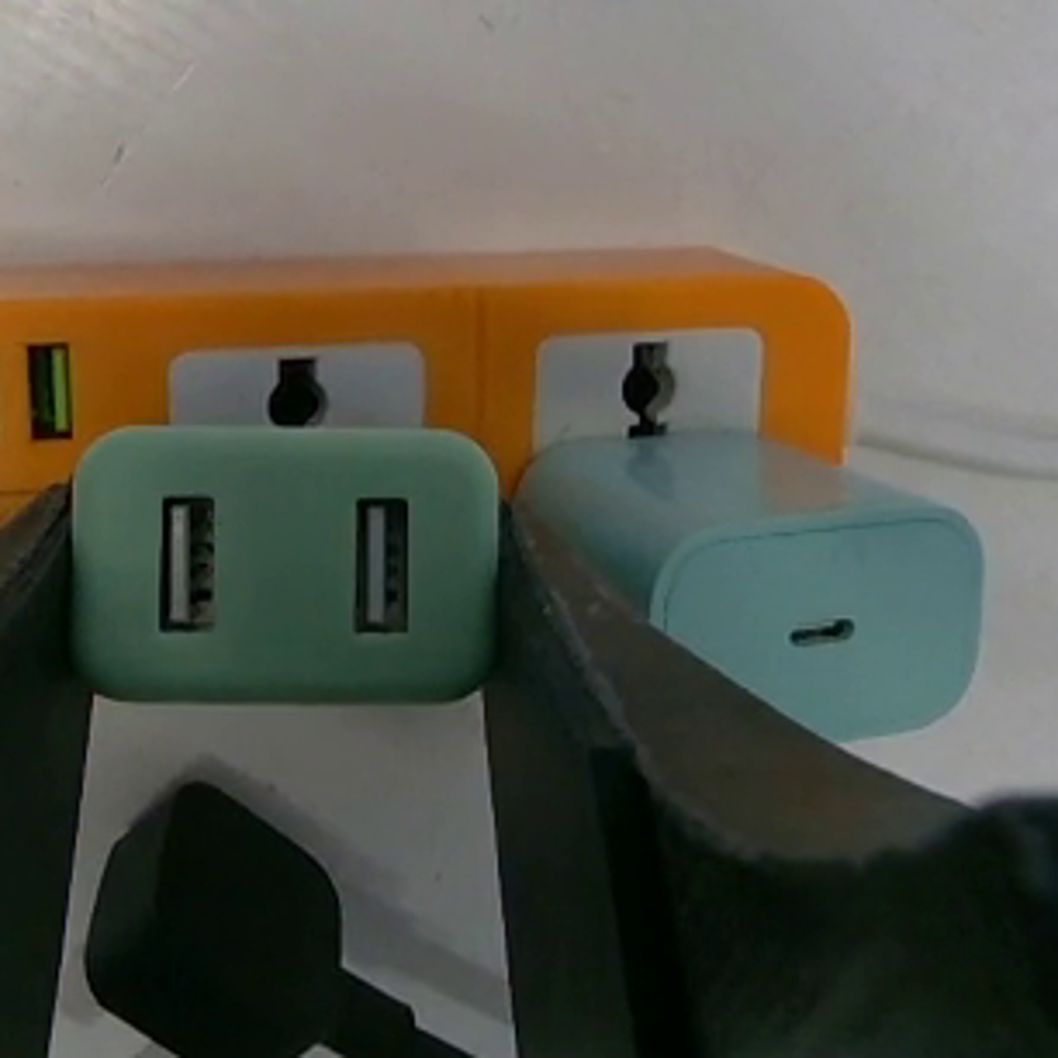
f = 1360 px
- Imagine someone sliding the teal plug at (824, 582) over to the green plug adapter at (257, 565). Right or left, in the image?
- Left
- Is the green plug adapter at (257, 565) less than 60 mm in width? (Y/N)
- Y
